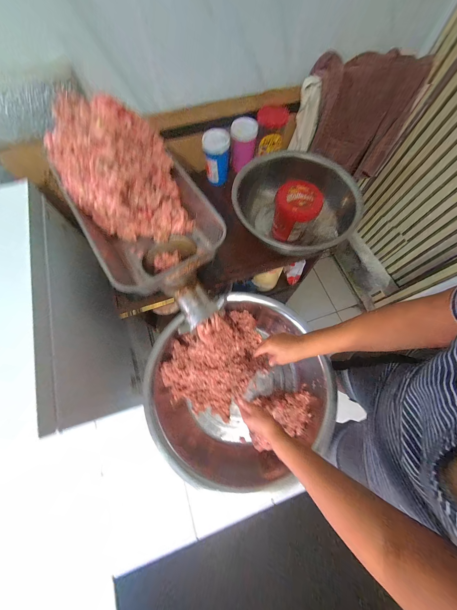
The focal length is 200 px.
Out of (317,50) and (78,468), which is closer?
(317,50)

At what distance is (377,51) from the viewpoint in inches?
26.91

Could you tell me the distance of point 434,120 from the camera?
0.80 metres

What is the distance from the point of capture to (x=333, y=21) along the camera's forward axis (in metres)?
0.51

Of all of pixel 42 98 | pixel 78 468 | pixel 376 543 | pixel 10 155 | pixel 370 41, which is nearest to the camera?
pixel 376 543

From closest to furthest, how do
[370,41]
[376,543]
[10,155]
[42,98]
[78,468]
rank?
[376,543] < [42,98] < [10,155] < [370,41] < [78,468]

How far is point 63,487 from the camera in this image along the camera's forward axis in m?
1.55

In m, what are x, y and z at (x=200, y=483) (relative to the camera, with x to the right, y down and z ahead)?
(-0.080, 0.508, 0.578)

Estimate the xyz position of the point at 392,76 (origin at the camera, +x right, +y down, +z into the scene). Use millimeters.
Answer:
(579, -807, 715)

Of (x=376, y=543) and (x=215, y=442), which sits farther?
(x=215, y=442)

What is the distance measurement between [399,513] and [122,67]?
1105 mm

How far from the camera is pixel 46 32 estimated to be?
0.45m

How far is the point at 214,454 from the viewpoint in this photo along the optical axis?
637 millimetres

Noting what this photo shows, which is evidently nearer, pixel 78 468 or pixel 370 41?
pixel 370 41

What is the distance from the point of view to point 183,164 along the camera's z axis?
2.495ft

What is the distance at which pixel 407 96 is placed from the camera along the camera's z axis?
770mm

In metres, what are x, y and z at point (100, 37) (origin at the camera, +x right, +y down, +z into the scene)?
(-0.307, -0.641, 0.485)

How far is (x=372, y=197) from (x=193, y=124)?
3.342ft

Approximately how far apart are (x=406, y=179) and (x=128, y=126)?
1253 mm

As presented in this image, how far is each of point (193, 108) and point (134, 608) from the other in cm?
214.4

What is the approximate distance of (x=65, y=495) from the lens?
1.51 meters

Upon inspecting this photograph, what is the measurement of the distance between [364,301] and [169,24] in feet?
4.94

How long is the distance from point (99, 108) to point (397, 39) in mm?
984
